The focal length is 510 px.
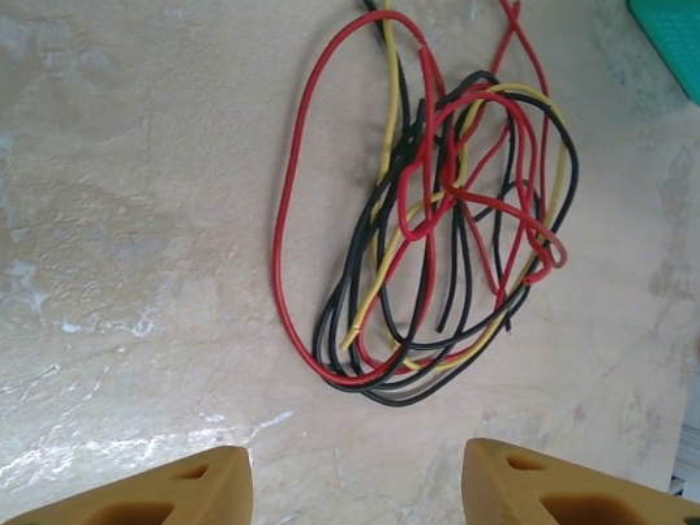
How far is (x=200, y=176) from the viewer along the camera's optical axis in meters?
0.166

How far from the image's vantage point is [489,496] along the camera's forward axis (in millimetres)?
76

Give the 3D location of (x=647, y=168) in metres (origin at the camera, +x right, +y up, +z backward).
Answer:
(0.248, 0.078, -0.423)

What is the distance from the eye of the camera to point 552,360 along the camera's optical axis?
353mm

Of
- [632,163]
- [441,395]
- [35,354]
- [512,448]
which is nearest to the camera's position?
[512,448]

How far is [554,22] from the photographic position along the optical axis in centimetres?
29.6

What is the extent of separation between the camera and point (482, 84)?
25.0 centimetres

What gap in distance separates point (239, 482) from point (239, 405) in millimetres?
105

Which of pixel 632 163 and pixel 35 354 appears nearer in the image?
pixel 35 354

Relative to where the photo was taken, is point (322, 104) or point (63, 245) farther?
point (322, 104)

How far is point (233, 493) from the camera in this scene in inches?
3.21

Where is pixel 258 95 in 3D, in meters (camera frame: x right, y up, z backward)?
(-0.031, 0.057, -0.176)

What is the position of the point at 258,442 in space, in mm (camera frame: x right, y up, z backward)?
(-35, -70, -195)

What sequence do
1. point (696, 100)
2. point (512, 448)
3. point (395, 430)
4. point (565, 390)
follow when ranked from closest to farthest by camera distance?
point (512, 448), point (395, 430), point (565, 390), point (696, 100)

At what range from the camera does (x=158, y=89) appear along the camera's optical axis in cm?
15.4

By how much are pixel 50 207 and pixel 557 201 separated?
0.914 feet

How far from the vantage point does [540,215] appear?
30.5 cm

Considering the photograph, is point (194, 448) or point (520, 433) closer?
point (194, 448)

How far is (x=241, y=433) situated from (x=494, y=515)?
0.134 m

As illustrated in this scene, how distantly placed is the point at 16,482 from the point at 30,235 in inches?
2.77

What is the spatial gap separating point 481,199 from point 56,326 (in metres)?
0.169

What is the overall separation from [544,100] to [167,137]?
20.1 cm

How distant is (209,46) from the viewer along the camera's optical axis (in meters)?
0.162
